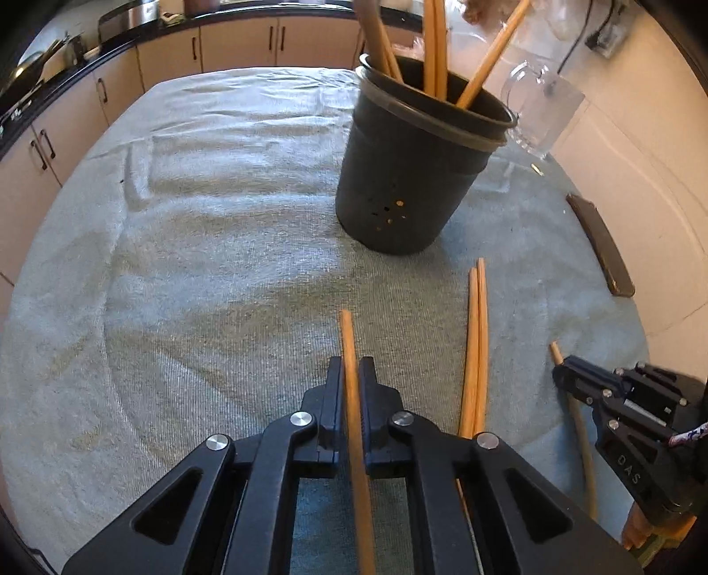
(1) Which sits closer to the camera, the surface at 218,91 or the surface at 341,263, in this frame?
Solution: It's the surface at 341,263.
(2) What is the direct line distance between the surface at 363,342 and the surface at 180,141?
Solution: Estimated: 243 millimetres.
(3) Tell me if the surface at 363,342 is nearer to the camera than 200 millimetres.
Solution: yes
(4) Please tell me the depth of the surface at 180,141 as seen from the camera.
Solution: Around 188 millimetres.
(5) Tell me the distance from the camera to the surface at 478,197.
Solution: 219 millimetres or so.
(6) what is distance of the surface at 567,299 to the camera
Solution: About 188 millimetres from the camera.
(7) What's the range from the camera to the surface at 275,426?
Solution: About 75 millimetres.
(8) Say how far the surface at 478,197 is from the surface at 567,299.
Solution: Approximately 125 millimetres.
